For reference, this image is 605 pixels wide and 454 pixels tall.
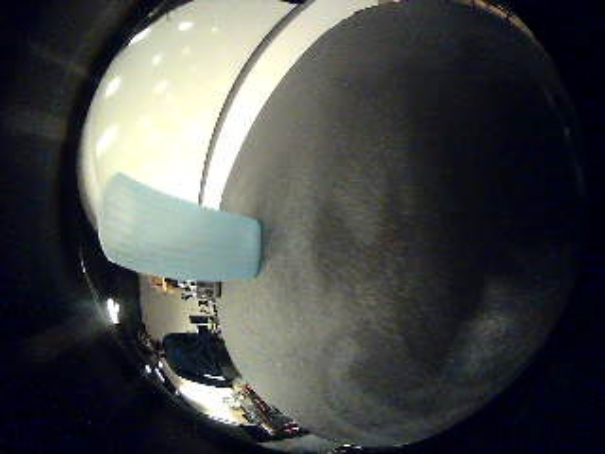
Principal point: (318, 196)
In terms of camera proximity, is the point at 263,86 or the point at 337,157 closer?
the point at 337,157

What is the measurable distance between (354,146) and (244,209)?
0.736ft

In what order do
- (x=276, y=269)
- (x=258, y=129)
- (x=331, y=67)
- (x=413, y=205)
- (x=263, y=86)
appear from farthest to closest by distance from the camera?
(x=263, y=86), (x=258, y=129), (x=331, y=67), (x=276, y=269), (x=413, y=205)

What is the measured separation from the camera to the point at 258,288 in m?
0.13

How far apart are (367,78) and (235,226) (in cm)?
17.9

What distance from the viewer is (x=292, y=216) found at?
0.366 ft

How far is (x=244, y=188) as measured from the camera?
0.862 feet

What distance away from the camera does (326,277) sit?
0.242 ft

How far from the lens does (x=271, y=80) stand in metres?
0.41

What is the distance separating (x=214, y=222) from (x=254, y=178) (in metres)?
0.13

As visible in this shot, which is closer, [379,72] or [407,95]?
[407,95]

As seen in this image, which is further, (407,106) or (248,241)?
(248,241)

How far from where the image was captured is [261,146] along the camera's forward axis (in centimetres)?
25.1

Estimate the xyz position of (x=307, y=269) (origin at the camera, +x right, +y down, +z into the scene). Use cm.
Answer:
(-1.5, 4.9, 8.5)

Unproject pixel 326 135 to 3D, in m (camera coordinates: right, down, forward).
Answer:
(-0.003, -0.047, 0.109)

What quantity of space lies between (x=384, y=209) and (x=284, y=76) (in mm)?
557

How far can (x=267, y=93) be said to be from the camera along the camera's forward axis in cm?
44.2

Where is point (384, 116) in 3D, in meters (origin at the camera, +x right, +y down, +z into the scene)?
(0.032, -0.045, 0.074)

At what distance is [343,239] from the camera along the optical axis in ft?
0.24

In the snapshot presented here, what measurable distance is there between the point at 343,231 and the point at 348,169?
36mm

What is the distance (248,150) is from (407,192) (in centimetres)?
42.1

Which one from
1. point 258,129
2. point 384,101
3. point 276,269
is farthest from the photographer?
point 258,129

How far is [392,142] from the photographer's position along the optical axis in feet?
0.22
